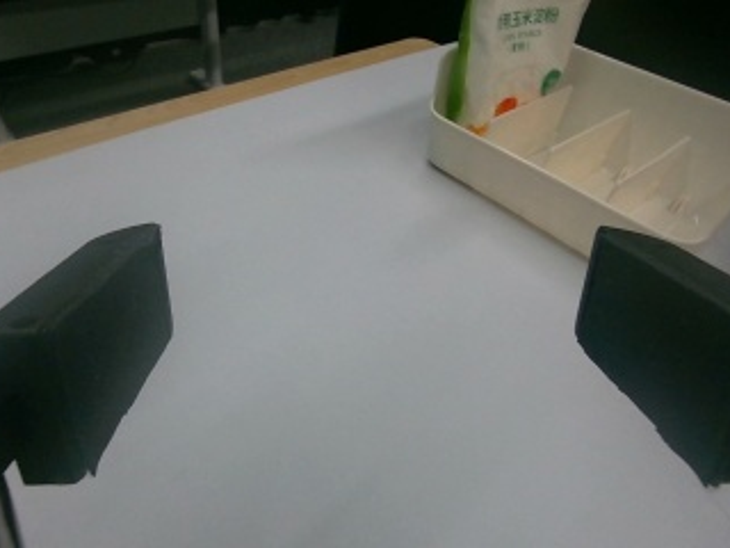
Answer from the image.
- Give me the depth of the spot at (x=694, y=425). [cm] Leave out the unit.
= 7.6
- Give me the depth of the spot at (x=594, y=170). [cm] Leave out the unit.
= 44.3
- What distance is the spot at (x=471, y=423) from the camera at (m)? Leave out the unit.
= 0.260
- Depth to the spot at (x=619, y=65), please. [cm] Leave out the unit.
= 41.5
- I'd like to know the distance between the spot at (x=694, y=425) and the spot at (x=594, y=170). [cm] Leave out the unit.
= 41.3
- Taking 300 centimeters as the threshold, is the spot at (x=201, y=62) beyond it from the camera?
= no
